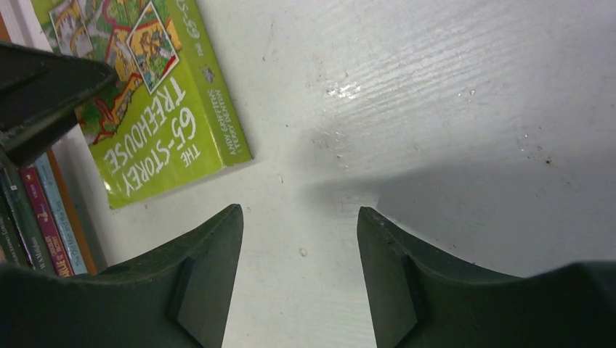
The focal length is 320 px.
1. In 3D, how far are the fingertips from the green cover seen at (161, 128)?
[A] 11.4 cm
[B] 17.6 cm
A
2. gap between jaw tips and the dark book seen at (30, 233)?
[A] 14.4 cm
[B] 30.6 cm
B
